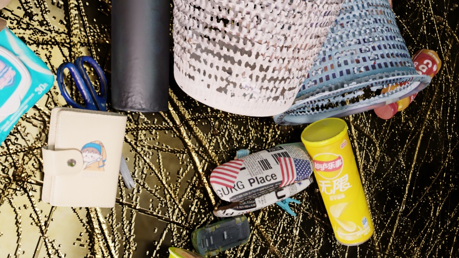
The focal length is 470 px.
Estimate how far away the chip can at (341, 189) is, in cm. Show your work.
Edge pixels: (320, 119), (361, 243)
Physical size parallel to the image plane ≈ 21.2 cm
Apparent size = √((361 − 320)² + (243 − 119)²) = 131 px
Depth = focal length × physical size ÷ apparent size = 470 × 21.2 ÷ 131 = 76.1 cm
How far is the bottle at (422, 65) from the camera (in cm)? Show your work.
Edge pixels: (436, 52), (379, 117)
Physical size parallel to the image plane ≈ 16.3 cm
Apparent size = √((436 − 379)² + (117 − 52)²) = 86 px
Depth = focal length × physical size ÷ apparent size = 470 × 16.3 ÷ 86 = 89.1 cm
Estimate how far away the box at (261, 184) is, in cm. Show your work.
Edge pixels: (209, 179), (312, 180)
Physical size parallel to the image plane ≈ 14.9 cm
Apparent size = √((312 − 209)² + (180 − 179)²) = 103 px
Depth = focal length × physical size ÷ apparent size = 470 × 14.9 ÷ 103 = 68.0 cm
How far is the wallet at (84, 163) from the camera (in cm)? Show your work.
Edge pixels: (82, 109), (82, 207)
Physical size parallel to the image plane ≈ 11.3 cm
Apparent size = 207 − 109 = 98 px
Depth = focal length × physical size ÷ apparent size = 470 × 11.3 ÷ 98 = 54.2 cm
